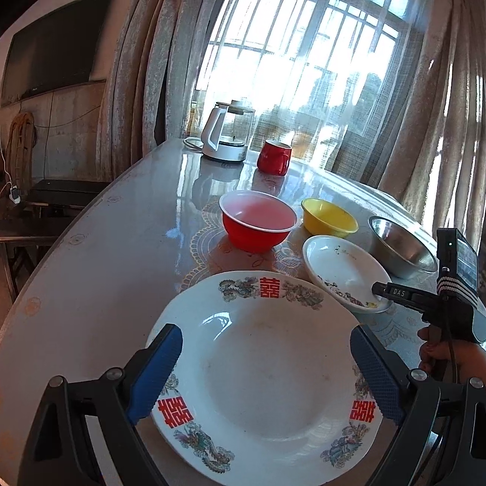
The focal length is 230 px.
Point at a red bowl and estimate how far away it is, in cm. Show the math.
Pixel: (266, 217)
Opposite edges: (222, 222), (296, 222)
Span in the image = 296 - 222 = 74 px
Real span ≈ 10.3 cm
Distance from the camera = focal length * real span / span in the image = 230 * 10.3 / 74 = 32.0 cm
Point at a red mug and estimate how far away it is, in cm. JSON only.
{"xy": [274, 157], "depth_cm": 55.6}
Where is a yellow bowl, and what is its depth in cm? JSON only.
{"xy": [326, 213], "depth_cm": 44.0}
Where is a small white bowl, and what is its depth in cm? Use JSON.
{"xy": [338, 267], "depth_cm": 34.3}
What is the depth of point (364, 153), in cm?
101.7
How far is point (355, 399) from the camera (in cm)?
15.3
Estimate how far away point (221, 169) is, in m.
0.533
